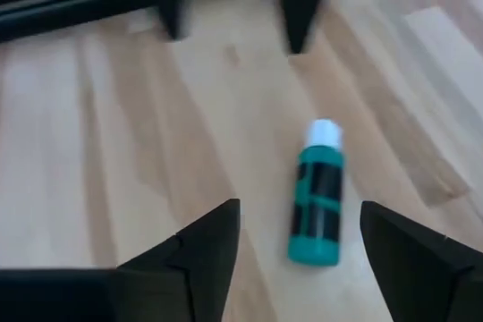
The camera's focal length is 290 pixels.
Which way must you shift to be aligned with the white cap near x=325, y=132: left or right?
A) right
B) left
A
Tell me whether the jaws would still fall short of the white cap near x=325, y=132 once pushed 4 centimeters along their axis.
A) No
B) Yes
B
